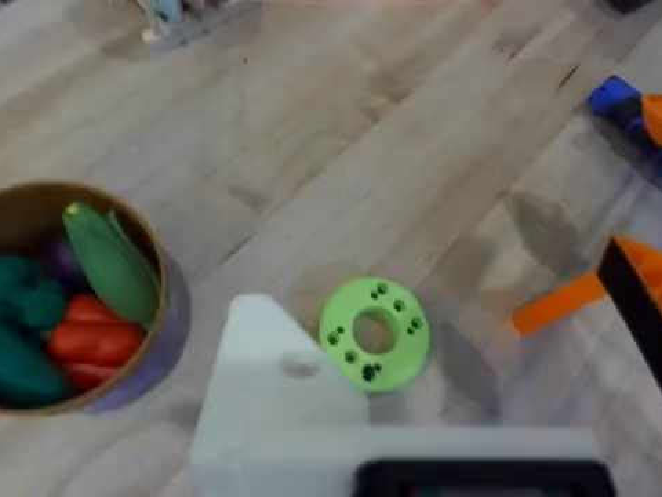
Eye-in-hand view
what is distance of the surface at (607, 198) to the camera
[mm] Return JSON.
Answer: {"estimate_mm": 525}
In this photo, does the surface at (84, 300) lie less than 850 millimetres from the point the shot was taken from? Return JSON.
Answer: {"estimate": true}
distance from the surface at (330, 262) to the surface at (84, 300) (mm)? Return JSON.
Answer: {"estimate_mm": 192}
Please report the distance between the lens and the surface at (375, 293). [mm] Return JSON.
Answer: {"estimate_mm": 421}
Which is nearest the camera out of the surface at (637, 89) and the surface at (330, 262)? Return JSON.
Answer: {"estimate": "surface at (330, 262)"}
